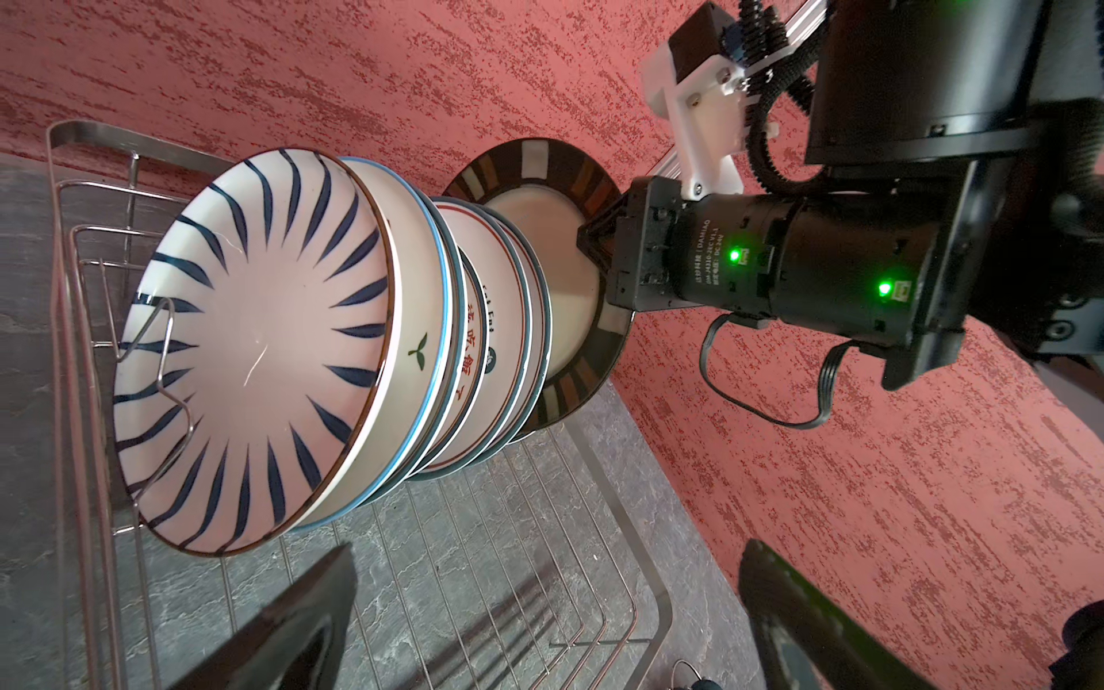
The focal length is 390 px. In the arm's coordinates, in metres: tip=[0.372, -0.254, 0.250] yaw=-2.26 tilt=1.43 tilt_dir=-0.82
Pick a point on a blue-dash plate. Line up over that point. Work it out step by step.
Blue-dash plate: at (273, 267)
Where the gripper would land: below the picture
Error right in the picture ≈ -0.113 m
Error up in the picture ≈ 0.159 m
Picture right, in the arm's axes = (cos(yaw), sin(yaw)) = (cos(-2.26), sin(-2.26)) = (-0.636, -0.772)
Picture up, in the arm's axes = (-sin(yaw), cos(yaw)) = (0.772, -0.636)
Move = error right × picture right + error up × picture up = -0.113 × (-0.636, -0.772) + 0.159 × (0.772, -0.636) = (0.195, -0.014) m
Target = tip + move = (0.372, -0.254) + (0.195, -0.014) = (0.567, -0.268) m
Distance to move = √(0.195² + (-0.014)²) = 0.196 m
Lined up before moving (within 0.02 m)? 0.196 ≥ 0.02, so no
